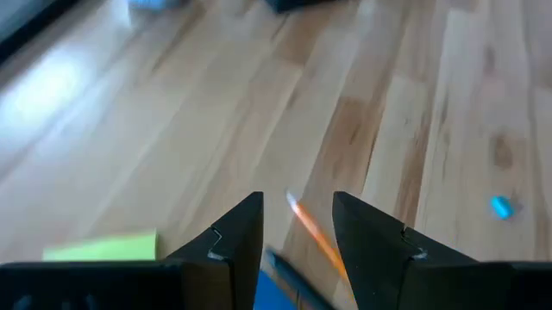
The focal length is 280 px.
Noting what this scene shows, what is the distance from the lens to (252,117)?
255mm

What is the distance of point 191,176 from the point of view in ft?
0.74

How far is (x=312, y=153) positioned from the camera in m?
0.24

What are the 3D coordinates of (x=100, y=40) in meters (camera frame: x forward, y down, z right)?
(0.296, -0.126, -0.190)

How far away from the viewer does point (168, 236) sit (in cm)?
20.2

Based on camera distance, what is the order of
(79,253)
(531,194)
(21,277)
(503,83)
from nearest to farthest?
(21,277)
(79,253)
(531,194)
(503,83)

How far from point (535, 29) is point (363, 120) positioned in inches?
10.44

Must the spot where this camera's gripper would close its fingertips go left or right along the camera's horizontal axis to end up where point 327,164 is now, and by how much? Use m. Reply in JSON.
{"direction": "right", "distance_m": 0.031}

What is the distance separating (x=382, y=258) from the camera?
0.07 metres

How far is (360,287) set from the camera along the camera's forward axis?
0.268ft

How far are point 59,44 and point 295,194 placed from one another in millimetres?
293

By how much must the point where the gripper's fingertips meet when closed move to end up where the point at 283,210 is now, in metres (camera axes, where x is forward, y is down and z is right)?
(0.105, 0.022, -0.006)

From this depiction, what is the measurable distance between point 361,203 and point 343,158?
14.9 cm

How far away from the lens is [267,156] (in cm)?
23.6

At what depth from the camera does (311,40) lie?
0.31 m

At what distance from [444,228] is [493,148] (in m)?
0.10

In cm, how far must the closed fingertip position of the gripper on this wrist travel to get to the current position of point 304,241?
10.4

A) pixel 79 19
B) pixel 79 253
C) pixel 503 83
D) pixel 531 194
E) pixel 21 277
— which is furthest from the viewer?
pixel 79 19

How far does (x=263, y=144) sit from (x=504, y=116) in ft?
0.77

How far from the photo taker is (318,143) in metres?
0.24

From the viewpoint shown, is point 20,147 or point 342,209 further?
point 20,147

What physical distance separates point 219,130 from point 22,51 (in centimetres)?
22.9

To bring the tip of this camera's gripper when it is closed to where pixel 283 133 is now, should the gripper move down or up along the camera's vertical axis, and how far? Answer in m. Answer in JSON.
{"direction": "up", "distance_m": 0.040}

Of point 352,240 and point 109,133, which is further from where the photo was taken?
point 109,133

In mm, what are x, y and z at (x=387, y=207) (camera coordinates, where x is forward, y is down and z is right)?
(218, 40, 86)

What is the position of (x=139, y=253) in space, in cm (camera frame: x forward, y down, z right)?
(19.1, 6.6, -9.5)

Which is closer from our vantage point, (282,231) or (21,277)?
(21,277)
